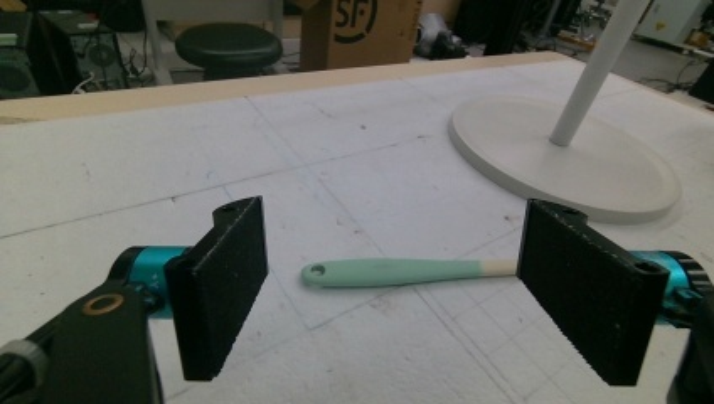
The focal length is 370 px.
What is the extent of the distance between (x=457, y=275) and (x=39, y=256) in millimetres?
219

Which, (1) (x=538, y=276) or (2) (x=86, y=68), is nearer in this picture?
(1) (x=538, y=276)

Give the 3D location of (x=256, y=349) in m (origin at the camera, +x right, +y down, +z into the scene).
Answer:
(-0.043, 0.065, 0.159)

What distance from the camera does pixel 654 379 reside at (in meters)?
0.174

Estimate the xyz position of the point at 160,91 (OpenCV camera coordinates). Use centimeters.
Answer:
(-19.5, -11.0, 36.3)

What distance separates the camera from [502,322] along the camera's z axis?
0.190m

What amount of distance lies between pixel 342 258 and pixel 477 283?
0.258 feet

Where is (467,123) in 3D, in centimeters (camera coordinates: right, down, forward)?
(10.9, -7.5, 35.4)

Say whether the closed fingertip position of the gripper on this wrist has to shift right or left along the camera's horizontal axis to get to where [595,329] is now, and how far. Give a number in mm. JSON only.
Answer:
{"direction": "right", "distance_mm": 39}

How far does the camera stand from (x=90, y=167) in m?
0.246

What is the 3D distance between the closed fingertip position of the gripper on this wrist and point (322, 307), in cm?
8.8

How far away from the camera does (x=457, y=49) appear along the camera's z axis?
2.160m

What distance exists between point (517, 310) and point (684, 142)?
39.7cm

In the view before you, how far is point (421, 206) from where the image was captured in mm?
260

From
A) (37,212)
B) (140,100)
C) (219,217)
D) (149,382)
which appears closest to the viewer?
(149,382)

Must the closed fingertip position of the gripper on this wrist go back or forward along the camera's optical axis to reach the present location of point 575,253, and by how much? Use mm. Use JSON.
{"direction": "back", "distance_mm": 31}

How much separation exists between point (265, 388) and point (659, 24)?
4274 millimetres

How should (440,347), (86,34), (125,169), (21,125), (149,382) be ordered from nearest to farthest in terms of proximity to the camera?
(149,382) < (440,347) < (125,169) < (21,125) < (86,34)

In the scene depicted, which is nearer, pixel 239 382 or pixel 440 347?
pixel 239 382

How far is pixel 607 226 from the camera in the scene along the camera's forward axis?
0.888 feet

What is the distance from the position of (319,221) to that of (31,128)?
231 mm

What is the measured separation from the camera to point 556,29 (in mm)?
2909

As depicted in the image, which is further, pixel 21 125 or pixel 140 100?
pixel 140 100

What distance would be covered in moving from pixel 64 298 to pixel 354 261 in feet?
0.455

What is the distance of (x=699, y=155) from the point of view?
1.306 ft

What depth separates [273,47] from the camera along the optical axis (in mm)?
1093

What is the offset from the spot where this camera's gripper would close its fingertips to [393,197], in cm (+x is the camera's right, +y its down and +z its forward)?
(1.7, -0.9, 15.1)
